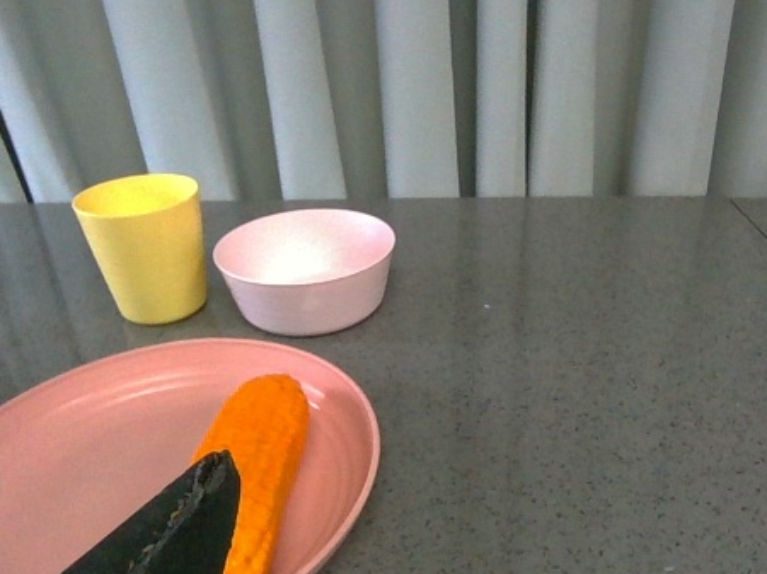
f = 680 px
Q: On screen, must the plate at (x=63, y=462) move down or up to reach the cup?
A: Up
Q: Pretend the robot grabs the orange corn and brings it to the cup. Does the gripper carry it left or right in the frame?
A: Left
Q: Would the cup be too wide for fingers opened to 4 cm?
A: Yes
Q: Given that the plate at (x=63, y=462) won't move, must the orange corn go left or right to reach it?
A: Left
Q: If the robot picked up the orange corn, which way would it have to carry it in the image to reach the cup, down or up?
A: Up
